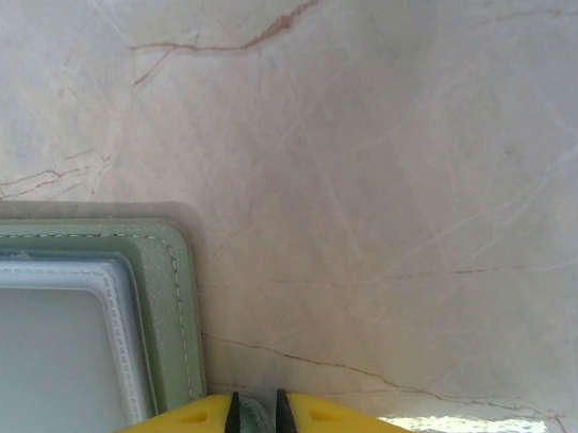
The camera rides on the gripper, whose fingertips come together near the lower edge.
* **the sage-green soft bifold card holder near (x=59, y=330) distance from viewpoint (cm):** 8
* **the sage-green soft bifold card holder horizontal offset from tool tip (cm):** left: 4
